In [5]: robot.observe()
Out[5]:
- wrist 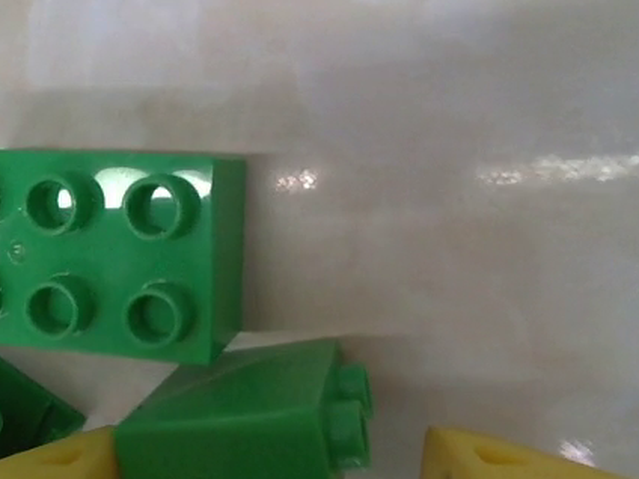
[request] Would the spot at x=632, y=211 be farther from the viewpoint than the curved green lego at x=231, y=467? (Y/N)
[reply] Y
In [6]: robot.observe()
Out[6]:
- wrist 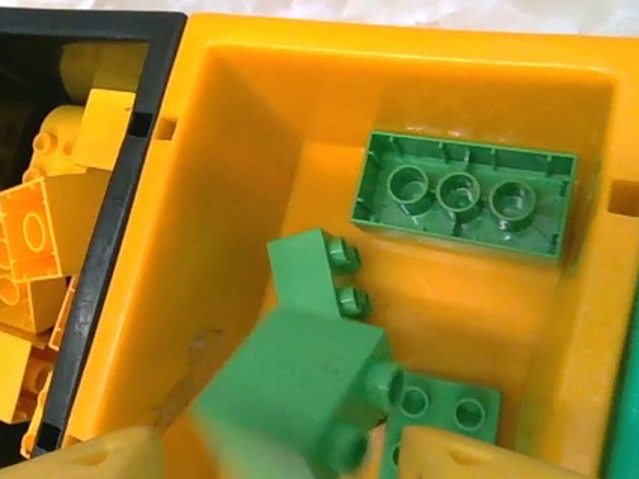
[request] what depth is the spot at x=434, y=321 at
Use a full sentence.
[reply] The spot at x=434, y=321 has a depth from the camera of 20.2 cm.
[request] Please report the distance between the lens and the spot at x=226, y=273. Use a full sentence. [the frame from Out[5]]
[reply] Seen from the camera, the spot at x=226, y=273 lies at a depth of 9.5 cm.
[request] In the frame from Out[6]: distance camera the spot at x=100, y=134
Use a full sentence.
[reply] The distance between the lens and the spot at x=100, y=134 is 22.4 cm.
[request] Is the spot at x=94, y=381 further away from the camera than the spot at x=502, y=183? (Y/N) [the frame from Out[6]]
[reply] N
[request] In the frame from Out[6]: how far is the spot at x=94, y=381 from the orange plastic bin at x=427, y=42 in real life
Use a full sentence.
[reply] A string stretched from the orange plastic bin at x=427, y=42 to the spot at x=94, y=381 would measure 11.9 cm.
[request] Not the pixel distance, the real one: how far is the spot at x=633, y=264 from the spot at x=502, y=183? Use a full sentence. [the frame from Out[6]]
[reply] Measured in 3D, the distance from the spot at x=633, y=264 to the spot at x=502, y=183 is 6.4 cm.
